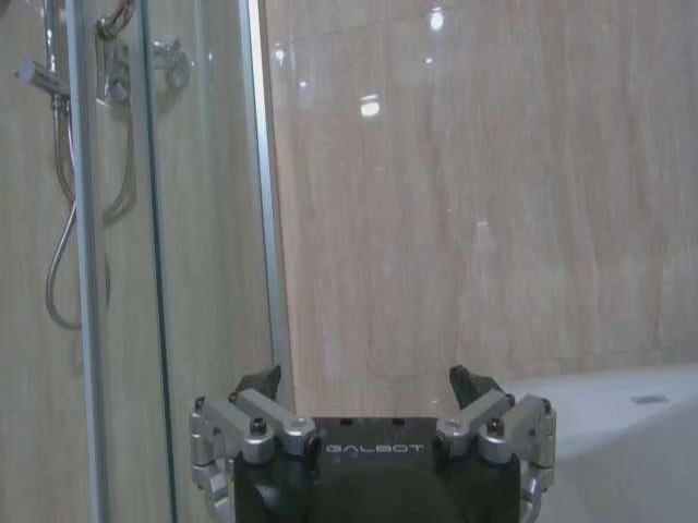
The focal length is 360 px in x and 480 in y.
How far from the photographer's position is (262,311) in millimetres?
795

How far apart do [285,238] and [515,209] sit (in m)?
0.52

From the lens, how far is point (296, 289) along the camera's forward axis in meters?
0.83

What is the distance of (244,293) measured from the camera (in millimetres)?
715

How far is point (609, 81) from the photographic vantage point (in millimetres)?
771

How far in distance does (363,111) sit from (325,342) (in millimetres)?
412

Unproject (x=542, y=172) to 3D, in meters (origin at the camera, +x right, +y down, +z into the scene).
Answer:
(0.422, -0.153, 0.781)

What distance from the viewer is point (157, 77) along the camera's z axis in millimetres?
467

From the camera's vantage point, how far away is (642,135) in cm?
75.5

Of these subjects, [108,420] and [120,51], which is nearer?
[108,420]

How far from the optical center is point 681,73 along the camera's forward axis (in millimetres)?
751

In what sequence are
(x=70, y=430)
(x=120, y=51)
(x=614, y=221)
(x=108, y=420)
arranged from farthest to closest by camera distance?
(x=70, y=430) → (x=614, y=221) → (x=120, y=51) → (x=108, y=420)

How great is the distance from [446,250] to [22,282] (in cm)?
107.5

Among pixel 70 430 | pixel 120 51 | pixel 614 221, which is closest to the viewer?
pixel 120 51

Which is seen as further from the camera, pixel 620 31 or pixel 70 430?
pixel 70 430

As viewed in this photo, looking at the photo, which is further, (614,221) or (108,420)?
(614,221)

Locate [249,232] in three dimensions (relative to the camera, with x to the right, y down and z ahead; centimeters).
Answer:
(-21.6, -5.2, 76.1)

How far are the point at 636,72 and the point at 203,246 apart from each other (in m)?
0.92

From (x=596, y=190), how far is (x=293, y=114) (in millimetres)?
688

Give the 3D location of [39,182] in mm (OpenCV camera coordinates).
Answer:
(-814, -163, 939)

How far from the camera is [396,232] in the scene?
0.81m

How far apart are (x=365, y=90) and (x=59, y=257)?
2.672ft

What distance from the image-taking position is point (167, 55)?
49.7cm
